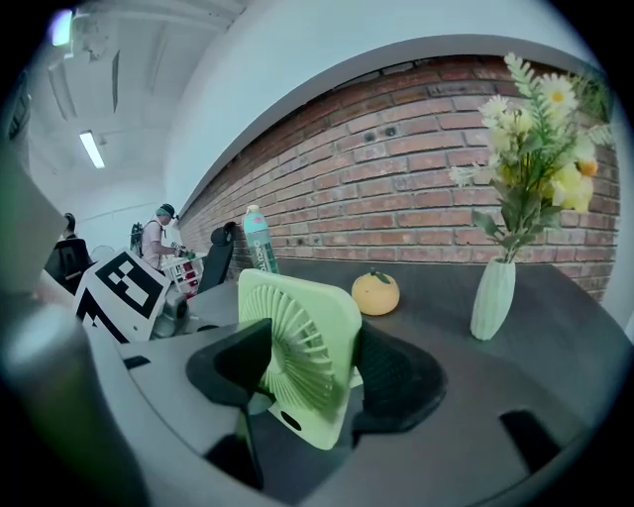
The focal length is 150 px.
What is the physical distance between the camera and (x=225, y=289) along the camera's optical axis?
20.20 inches

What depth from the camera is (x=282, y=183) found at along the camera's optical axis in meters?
0.681

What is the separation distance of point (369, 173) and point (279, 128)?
19.59 inches

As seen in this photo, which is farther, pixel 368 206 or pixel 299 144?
pixel 299 144

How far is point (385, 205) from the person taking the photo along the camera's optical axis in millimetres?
463

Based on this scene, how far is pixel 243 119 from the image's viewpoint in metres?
0.533

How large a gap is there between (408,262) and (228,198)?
3.976 feet

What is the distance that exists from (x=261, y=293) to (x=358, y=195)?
49.4 centimetres

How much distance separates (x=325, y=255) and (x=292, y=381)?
0.578m

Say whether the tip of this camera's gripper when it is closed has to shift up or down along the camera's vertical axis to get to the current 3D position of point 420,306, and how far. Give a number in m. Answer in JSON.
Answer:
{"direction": "down", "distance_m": 0.065}

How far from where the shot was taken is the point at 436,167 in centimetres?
34.1

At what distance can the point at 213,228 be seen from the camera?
1338mm

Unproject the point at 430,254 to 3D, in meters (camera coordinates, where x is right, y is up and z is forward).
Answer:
(0.374, -0.018, 0.421)

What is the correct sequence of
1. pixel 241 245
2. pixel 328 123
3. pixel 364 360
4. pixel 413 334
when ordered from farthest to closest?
pixel 241 245 → pixel 328 123 → pixel 413 334 → pixel 364 360

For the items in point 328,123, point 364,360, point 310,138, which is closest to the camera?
point 364,360

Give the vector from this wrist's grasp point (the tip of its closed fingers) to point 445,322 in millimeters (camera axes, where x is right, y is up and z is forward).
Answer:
(237, -77, 96)

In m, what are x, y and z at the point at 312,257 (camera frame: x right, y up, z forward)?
(-0.018, -0.040, 0.704)

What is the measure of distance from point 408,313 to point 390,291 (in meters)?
0.062

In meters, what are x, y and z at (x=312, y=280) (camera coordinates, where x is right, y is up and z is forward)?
(-0.012, -0.102, 0.484)

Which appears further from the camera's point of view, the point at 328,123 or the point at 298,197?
the point at 298,197

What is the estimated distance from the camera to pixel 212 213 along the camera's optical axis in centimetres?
126.9

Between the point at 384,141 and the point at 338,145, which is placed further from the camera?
the point at 338,145

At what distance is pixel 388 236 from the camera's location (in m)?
0.486

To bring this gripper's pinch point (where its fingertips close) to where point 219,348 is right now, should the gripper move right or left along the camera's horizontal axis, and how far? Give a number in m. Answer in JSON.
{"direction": "left", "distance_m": 0.034}

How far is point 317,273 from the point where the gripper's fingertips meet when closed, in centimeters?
42.6

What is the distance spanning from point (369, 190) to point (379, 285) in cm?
34.9

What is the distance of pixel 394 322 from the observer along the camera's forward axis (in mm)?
243
